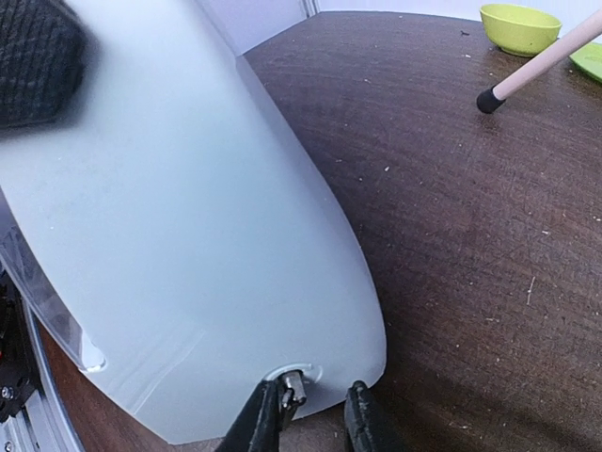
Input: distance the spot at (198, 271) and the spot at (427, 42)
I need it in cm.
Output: In the real scene, the spot at (198, 271) and the spot at (427, 42) are separated by 44.1 cm, point to point.
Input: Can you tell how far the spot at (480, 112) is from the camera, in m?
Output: In this image, the depth of the spot at (480, 112) is roughly 0.246 m.
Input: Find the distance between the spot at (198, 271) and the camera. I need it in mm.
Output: From the lens, the spot at (198, 271) is about 64 mm away.
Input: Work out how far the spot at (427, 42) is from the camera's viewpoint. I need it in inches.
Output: The spot at (427, 42) appears at a camera distance of 14.5 in.
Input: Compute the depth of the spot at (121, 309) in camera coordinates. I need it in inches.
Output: Seen from the camera, the spot at (121, 309) lies at a depth of 2.5 in.
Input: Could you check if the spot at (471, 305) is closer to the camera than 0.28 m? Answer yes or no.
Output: yes
